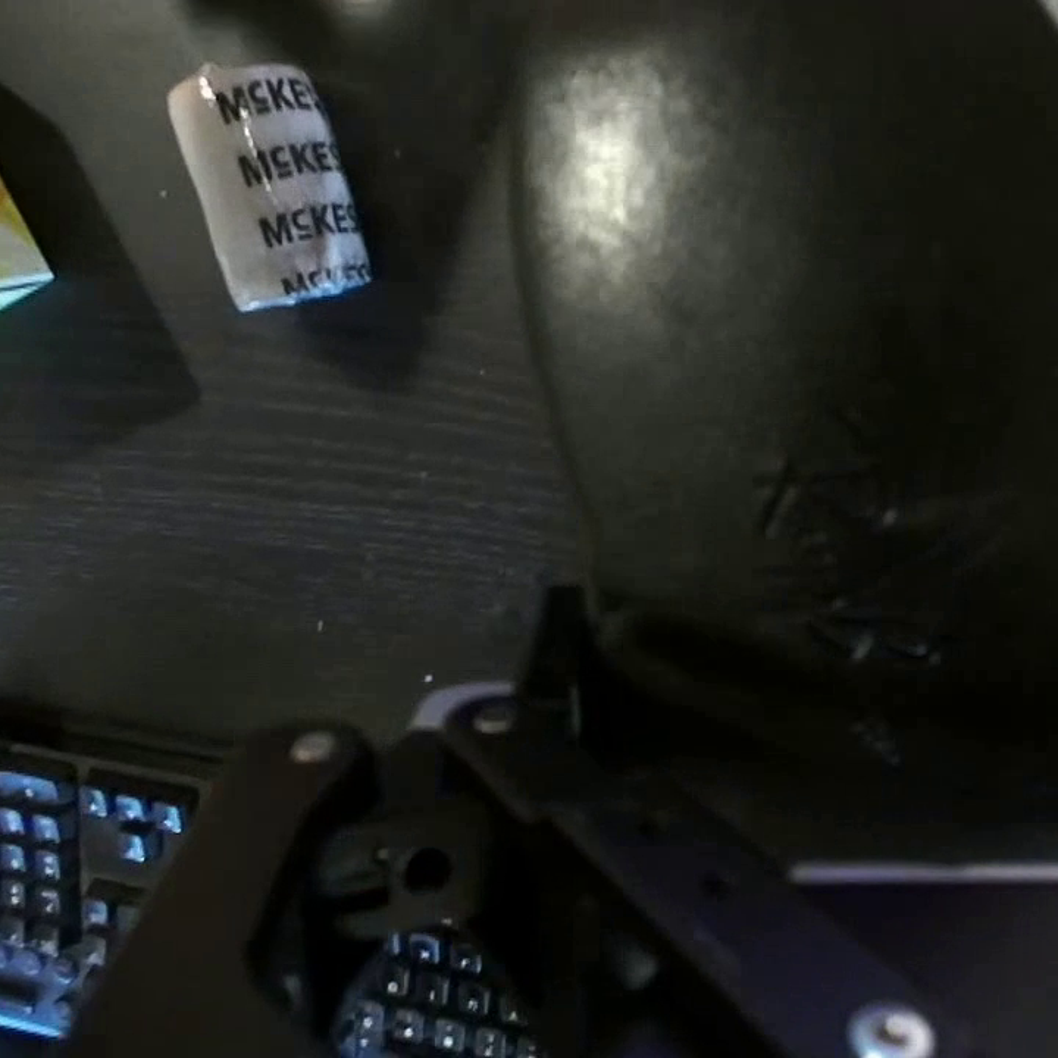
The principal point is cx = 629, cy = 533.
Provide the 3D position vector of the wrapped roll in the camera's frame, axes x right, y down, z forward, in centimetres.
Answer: (-12.1, -11.8, 36.5)
